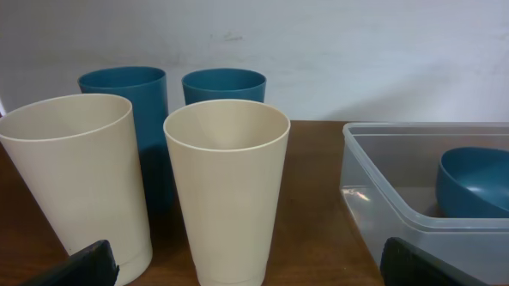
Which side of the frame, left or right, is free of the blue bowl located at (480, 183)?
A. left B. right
A

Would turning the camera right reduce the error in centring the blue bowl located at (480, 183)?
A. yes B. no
A

